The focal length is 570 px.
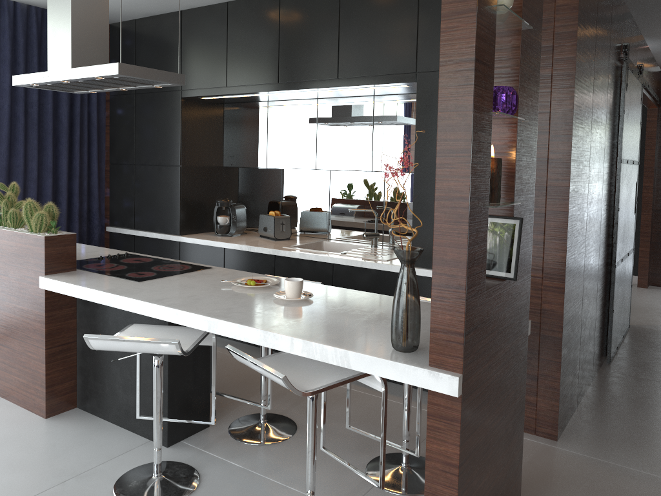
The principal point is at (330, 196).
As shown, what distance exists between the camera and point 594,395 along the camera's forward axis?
3.48 m

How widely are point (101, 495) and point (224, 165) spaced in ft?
9.92

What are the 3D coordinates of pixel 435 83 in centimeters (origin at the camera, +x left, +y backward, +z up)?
(-61, -333, 66)

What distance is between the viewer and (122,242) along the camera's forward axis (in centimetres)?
502

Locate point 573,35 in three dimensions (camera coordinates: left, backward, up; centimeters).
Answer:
(-118, -277, 78)

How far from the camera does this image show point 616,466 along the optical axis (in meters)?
2.65

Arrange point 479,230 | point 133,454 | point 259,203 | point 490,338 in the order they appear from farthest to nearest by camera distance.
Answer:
point 259,203 → point 133,454 → point 490,338 → point 479,230

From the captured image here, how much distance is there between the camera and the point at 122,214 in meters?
5.01

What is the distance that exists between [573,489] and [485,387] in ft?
3.31

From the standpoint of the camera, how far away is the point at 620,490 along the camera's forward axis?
2452mm

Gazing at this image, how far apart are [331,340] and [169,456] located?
1.22m

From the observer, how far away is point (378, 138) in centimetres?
409

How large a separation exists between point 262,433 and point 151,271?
1032 millimetres

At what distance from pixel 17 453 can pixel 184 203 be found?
230 centimetres

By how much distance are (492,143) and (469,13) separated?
1.59ft

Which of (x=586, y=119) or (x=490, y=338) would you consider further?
(x=586, y=119)

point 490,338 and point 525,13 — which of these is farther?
point 525,13

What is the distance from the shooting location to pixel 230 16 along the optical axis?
421 cm

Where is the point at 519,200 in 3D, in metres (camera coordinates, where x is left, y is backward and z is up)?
(-0.70, -2.09, -0.01)

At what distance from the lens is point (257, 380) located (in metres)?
3.59

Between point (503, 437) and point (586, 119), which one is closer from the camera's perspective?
point (503, 437)

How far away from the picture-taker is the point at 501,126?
205 cm

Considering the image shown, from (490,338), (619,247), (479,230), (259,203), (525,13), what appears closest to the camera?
(479,230)
